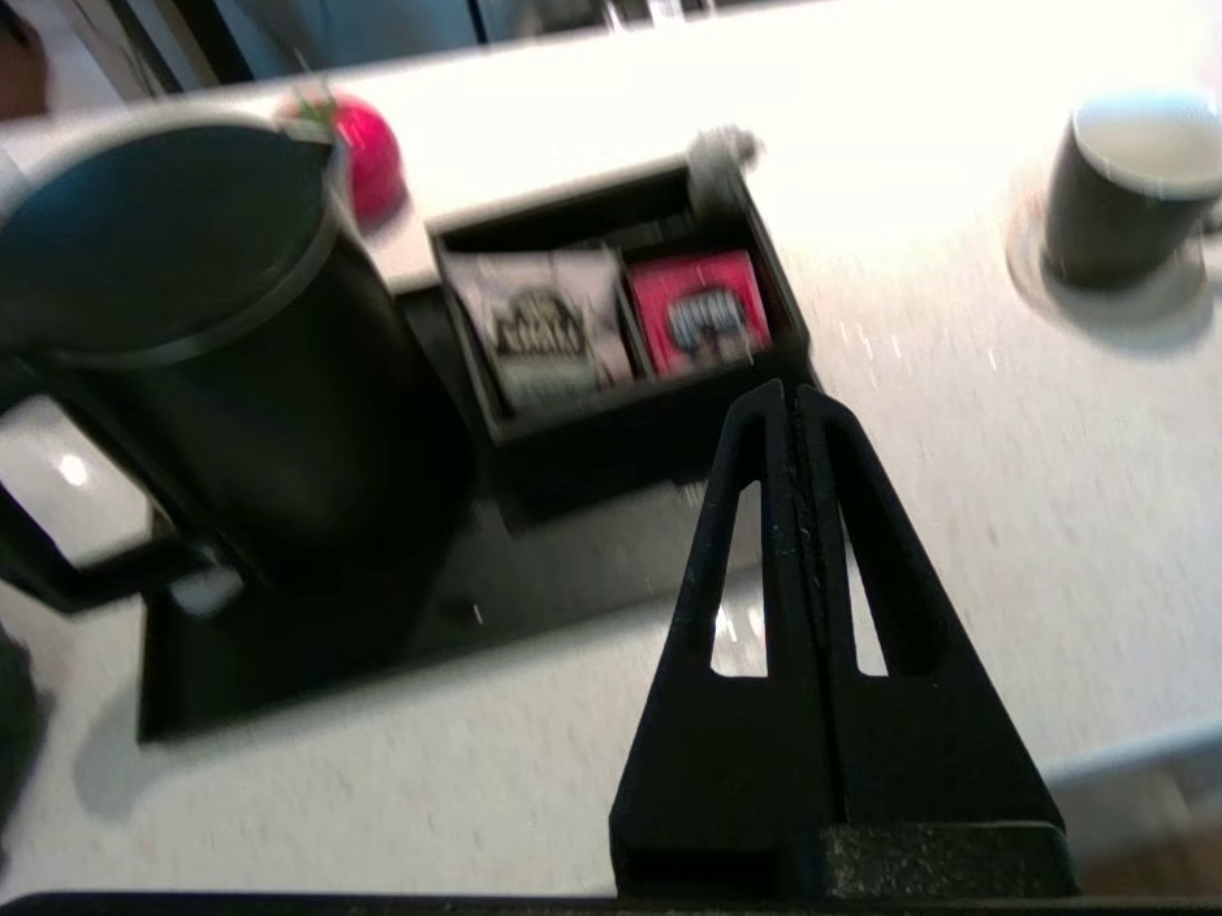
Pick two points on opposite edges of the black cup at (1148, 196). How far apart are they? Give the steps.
Real size ≈ 9.3 cm
Endpoints: (1097, 99), (1177, 249)
Apparent size = √((1177 - 1097)² + (249 - 99)²) = 170 px
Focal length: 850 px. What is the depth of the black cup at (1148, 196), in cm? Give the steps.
Depth = focal length · real size / apparent size = 850 · 9.3 / 170 = 46.5 cm
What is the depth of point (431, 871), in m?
0.363
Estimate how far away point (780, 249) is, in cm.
53.7
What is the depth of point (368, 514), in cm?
39.4
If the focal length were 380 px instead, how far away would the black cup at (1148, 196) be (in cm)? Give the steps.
Depth = focal length · real size / apparent size = 380 · 9.3 / 170 = 20.8 cm
